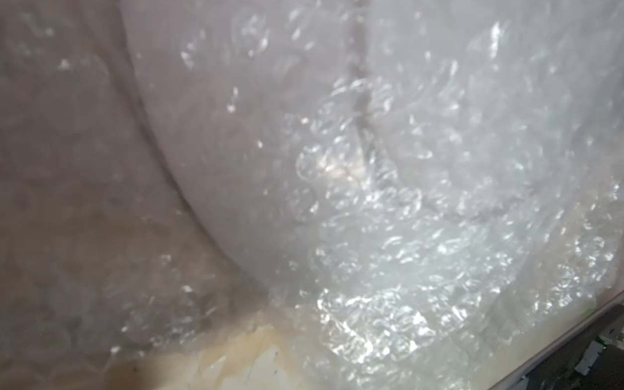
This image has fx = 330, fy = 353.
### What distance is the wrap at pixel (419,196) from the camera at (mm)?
Roughly 109 millimetres from the viewpoint.

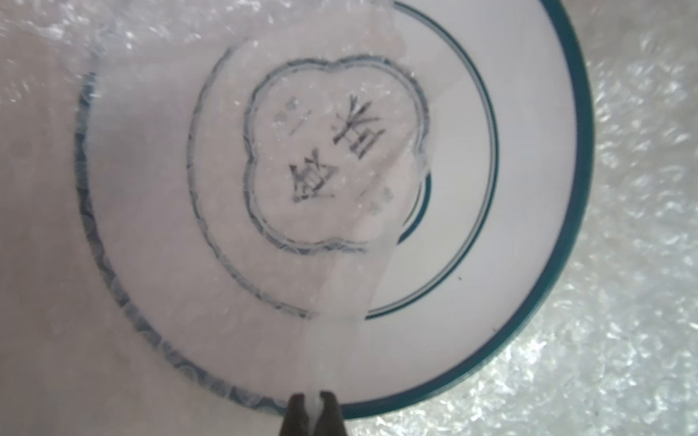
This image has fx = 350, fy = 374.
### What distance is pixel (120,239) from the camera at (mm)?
Roughly 135 millimetres from the viewpoint.

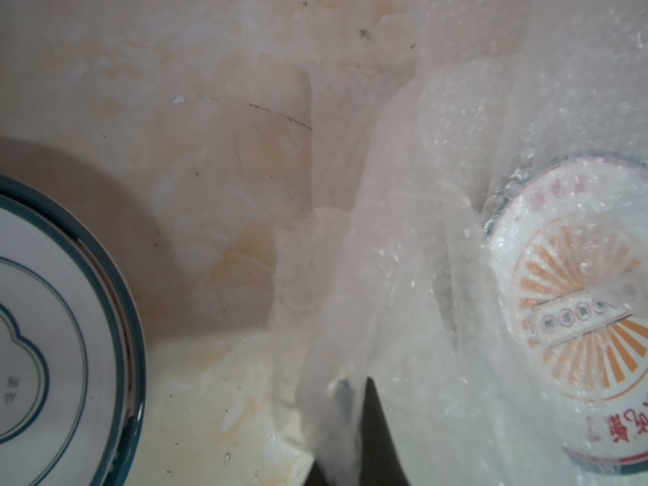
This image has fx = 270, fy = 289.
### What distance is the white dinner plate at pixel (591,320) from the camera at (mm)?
Roughly 160 millimetres from the viewpoint.

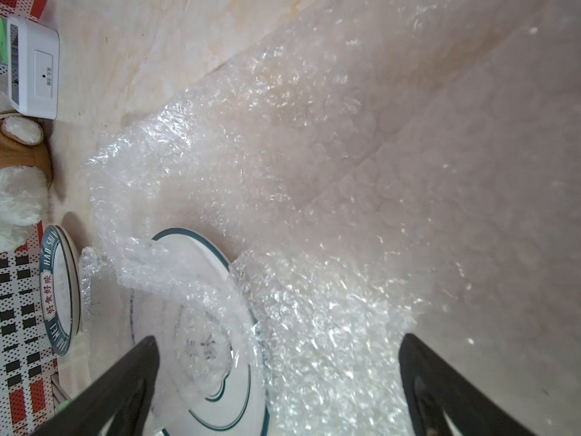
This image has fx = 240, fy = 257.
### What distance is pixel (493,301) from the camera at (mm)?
Roughly 108 millimetres from the viewpoint.

